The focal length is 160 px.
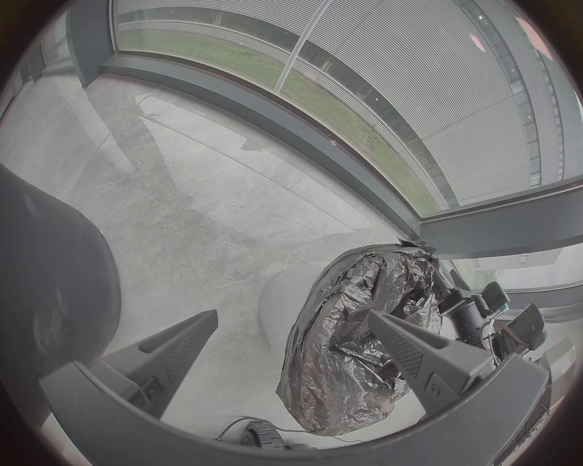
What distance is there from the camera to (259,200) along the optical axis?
1.135 feet

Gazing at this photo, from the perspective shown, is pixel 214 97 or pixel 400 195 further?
pixel 400 195

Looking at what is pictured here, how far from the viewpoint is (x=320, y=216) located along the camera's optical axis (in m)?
0.40

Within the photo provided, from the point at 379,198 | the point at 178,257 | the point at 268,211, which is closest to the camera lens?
the point at 178,257

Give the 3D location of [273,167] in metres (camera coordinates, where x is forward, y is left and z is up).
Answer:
(0.369, 0.044, 0.157)

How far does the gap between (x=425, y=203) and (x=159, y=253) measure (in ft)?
2.72

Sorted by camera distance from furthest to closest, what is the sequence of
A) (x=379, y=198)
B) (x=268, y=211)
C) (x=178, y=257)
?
(x=379, y=198) → (x=268, y=211) → (x=178, y=257)

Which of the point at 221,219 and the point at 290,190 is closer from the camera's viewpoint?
the point at 221,219

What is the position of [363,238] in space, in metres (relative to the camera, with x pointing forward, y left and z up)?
(0.459, -0.218, -0.017)

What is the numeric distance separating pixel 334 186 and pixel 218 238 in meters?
0.33

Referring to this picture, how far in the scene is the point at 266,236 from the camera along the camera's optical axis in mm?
343

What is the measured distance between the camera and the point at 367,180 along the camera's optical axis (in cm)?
43.5

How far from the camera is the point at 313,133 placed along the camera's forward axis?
37.7cm

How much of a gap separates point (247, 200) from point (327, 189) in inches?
8.64

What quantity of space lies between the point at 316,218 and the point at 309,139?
20.3cm

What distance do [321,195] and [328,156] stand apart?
4.09 inches

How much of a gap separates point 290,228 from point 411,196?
1.598 feet

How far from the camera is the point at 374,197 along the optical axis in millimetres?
459

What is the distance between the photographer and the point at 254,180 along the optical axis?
34.7cm

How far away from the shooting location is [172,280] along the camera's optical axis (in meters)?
0.26

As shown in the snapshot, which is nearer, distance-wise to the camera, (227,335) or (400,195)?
(227,335)

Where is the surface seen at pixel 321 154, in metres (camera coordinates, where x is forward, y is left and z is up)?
(0.386, -0.077, 0.204)

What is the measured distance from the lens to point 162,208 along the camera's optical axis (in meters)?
0.26
